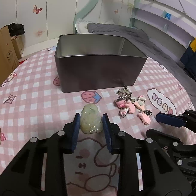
The surface at (x=24, y=54) lies at roughly 71.2 cm from the camera.
Relative to the camera, the pale green jade pendant located at (x=90, y=122) sits at a depth of 11.5 cm.
Of the surface at (x=42, y=20) and the surface at (x=122, y=62), the one farther from the camera is the surface at (x=42, y=20).
The straight-line distance between the pale green jade pendant located at (x=90, y=122) and the pink checked tablecloth located at (x=34, y=108) is 9.0 cm.
From the lens, the pink checked tablecloth located at (x=34, y=108) is about 11.9 cm away.
The surface at (x=65, y=152) lies at roughly 6.6 cm from the camera.
Of the open grey metal tin located at (x=98, y=72) and the surface at (x=50, y=35), the one with the larger depth is the surface at (x=50, y=35).
